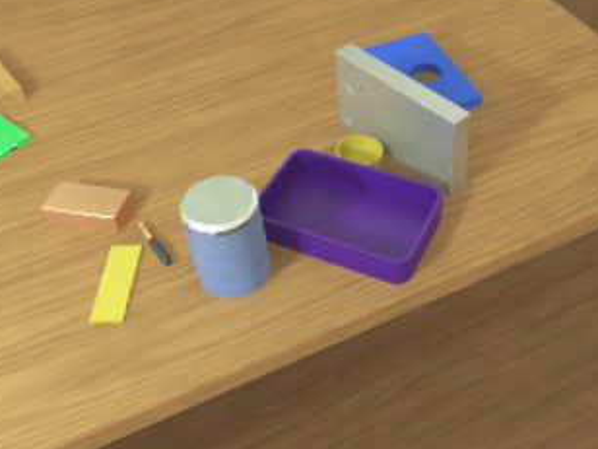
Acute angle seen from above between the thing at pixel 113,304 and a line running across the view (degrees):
88
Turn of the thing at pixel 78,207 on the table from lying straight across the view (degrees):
15
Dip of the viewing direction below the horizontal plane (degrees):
48
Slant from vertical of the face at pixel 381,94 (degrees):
1
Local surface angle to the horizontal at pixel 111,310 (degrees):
2
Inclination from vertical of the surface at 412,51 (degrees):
90
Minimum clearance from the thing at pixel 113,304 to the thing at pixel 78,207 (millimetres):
24
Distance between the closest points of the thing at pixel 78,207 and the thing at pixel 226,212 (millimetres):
113
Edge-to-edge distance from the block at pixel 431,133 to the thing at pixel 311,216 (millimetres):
24
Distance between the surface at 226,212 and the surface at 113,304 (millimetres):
168
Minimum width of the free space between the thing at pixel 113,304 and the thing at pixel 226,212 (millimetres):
69
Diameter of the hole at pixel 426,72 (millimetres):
44
